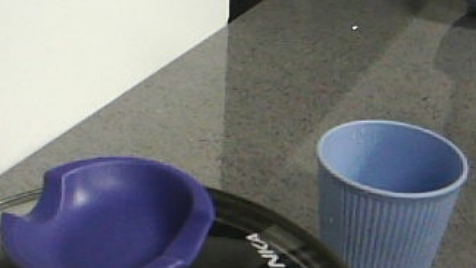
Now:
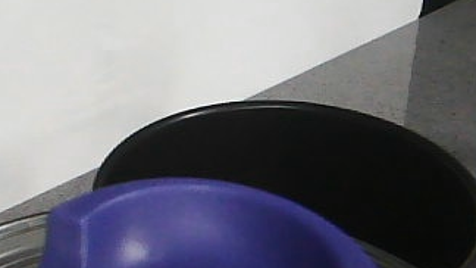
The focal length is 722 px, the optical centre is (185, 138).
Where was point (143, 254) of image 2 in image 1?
moved
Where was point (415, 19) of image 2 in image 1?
[223, 26]
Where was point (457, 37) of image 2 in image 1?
[268, 43]
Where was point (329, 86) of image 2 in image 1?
[145, 113]
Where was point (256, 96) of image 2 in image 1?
[65, 138]
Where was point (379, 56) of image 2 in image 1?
[193, 72]
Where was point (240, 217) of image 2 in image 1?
moved
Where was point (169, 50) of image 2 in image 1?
out of view
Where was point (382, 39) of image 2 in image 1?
[194, 50]
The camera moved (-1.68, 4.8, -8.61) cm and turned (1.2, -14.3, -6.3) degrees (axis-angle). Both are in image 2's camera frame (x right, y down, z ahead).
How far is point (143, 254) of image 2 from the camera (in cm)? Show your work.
Same point in image 1: it moved, so can't triangulate
Depth by eye ≈ 11.5 cm
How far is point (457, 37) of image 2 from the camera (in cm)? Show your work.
Same point in image 1: (268, 43)
Lens distortion: small
With the camera's turn undone = (268, 43) rotated by (-1.2, 14.3, 6.3) degrees = (469, 73)
Parallax in y = 73 - 37 = 36 px
Pixels from centre = 73 - 138 = -65 px
Depth = (focal length × move down - pixels from centre × move ahead) / parallax = (722 × 4.8 - (-65) × (-8.61)) / 36 = (3465.6 - 559.65) / 36 = 2905.95 / 36 = 80.7 cm
